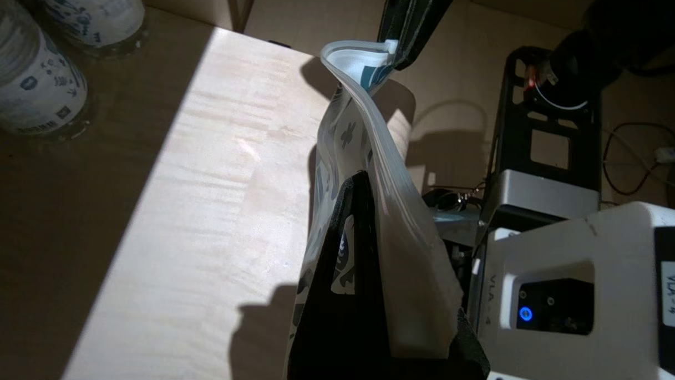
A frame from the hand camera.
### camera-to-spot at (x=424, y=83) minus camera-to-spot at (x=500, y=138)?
It's 28.9 inches farther away.

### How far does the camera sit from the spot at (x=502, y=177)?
19.0 inches from the camera.

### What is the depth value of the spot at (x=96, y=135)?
Somewhere near 11.4 inches.

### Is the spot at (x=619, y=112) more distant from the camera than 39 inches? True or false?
true

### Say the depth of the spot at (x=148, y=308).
Somewhere near 10.1 inches.

